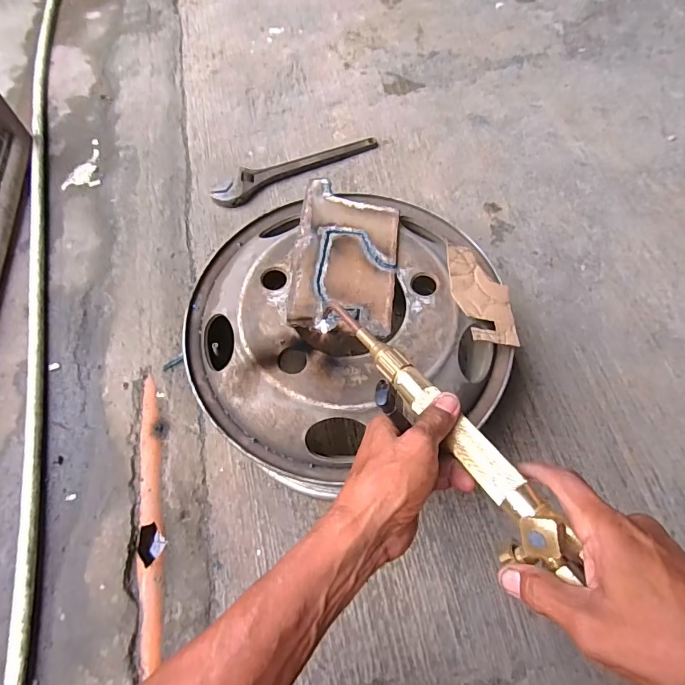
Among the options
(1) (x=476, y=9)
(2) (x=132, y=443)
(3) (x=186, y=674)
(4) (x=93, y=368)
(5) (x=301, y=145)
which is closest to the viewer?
(3) (x=186, y=674)

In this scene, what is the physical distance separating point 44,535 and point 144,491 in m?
0.145

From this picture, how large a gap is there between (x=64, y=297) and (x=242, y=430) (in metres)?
0.517

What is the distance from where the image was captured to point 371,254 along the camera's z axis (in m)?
0.573

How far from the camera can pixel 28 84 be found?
1.117 meters

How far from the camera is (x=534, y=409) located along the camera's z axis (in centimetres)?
69.9

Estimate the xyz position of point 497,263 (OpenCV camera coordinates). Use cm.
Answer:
(30.5, -15.5, 83.7)

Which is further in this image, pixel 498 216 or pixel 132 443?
pixel 498 216

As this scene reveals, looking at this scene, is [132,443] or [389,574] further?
[132,443]

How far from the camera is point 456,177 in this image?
94.8cm

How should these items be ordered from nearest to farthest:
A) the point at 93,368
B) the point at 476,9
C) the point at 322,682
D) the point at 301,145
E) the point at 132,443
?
the point at 322,682 < the point at 132,443 < the point at 93,368 < the point at 301,145 < the point at 476,9

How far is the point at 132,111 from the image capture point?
41.57 inches

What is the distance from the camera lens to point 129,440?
2.199ft

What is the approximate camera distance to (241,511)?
2.084 feet

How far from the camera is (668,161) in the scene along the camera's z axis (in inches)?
37.85

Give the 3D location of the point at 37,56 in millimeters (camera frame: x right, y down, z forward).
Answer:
(-822, -773, 1189)

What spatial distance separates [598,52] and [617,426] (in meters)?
1.071

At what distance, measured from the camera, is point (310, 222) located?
1.966 feet

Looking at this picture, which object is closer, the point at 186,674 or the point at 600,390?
the point at 186,674

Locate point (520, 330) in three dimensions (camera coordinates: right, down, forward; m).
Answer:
(0.320, -0.021, 0.762)

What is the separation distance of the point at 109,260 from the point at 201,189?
0.803 ft

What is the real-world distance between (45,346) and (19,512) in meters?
0.273

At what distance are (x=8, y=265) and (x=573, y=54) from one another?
145.5cm
